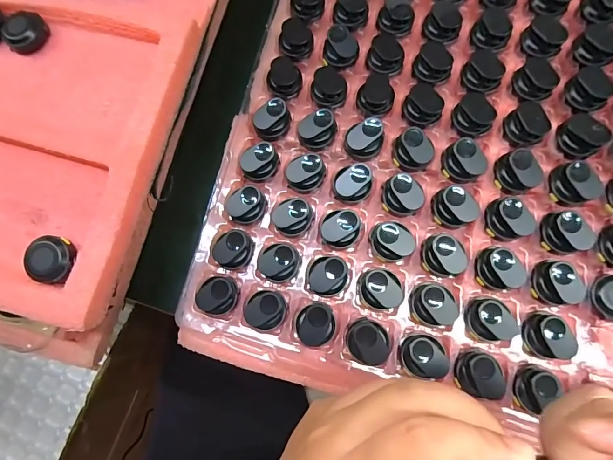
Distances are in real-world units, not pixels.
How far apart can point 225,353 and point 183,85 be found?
0.644 ft

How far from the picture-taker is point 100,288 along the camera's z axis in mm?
207

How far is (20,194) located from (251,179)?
162 millimetres

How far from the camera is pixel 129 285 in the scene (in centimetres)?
29.3

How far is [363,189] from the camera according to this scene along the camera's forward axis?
0.280m

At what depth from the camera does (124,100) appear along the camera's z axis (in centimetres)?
23.9

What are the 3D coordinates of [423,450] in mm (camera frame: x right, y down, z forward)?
(39, 76, 126)

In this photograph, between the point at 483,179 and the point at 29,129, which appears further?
the point at 483,179

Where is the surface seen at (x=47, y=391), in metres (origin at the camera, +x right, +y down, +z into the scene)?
(-0.496, 0.308, 0.640)

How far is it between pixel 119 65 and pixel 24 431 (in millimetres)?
748

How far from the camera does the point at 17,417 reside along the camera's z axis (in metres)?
0.634

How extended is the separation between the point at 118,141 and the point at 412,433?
225 millimetres

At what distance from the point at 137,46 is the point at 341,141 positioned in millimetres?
164

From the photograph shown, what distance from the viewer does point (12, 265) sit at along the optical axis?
0.211m

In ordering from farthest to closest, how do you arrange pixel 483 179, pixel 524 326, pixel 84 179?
pixel 483 179
pixel 524 326
pixel 84 179

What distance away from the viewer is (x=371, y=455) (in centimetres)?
13.0

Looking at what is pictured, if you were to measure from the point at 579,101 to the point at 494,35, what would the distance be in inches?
3.11

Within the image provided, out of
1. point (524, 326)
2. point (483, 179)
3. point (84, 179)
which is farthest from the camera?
point (483, 179)

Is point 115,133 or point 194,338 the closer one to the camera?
point 115,133

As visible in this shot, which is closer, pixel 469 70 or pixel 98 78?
pixel 98 78

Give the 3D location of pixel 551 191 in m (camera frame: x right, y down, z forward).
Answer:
(0.175, -0.027, 0.279)

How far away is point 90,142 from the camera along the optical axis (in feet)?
0.744

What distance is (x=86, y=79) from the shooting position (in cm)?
24.9
